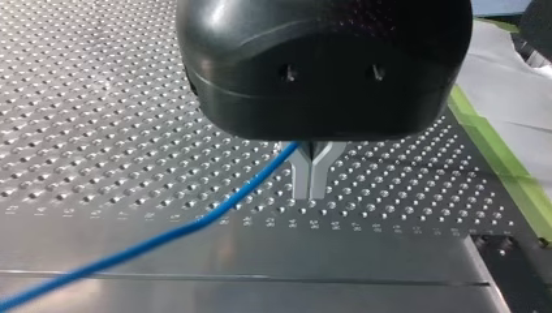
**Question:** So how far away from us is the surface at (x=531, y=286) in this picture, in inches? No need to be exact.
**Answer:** 13

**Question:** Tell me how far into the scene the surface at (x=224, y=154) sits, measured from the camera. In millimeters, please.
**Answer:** 396

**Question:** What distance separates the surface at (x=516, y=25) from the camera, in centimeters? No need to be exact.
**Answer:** 95

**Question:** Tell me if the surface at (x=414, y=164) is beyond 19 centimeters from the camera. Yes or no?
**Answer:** yes

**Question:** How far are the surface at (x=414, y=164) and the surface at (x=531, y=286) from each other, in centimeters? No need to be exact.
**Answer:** 16

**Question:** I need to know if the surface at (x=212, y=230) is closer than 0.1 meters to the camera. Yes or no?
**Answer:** no

